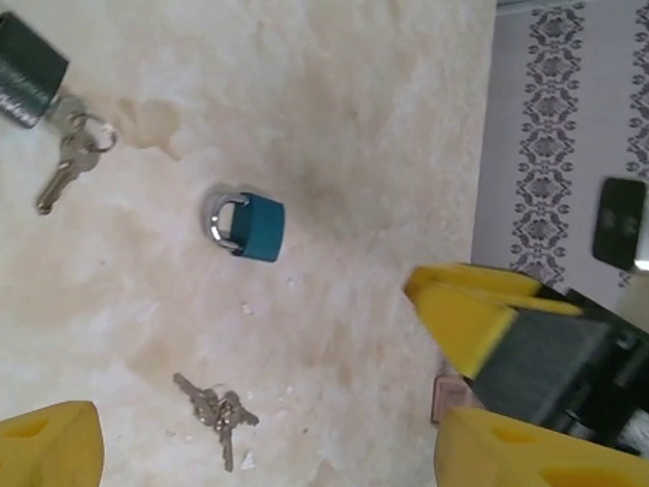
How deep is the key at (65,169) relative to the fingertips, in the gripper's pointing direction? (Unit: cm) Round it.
It's 15 cm.
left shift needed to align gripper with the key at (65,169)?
yep
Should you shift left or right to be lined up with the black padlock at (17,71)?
Left for the black padlock at (17,71).
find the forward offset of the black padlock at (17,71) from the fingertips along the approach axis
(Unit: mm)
Approximately 132 mm.
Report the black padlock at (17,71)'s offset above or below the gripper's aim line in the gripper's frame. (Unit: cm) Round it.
You'd move 4 cm up.
